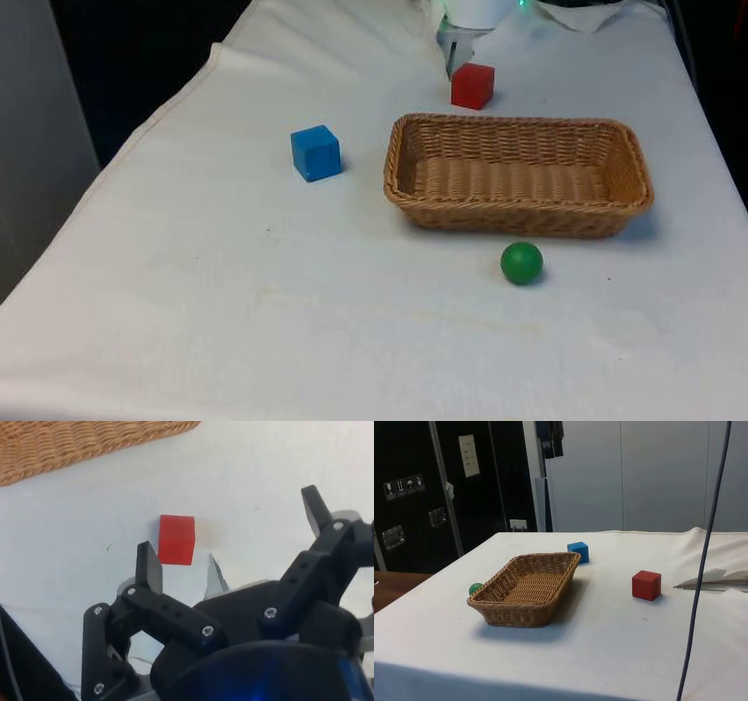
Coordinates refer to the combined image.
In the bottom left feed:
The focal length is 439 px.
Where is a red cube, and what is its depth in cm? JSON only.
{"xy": [177, 539], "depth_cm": 58.7}
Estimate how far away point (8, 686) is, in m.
1.05
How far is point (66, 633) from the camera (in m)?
0.82
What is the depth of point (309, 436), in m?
0.54
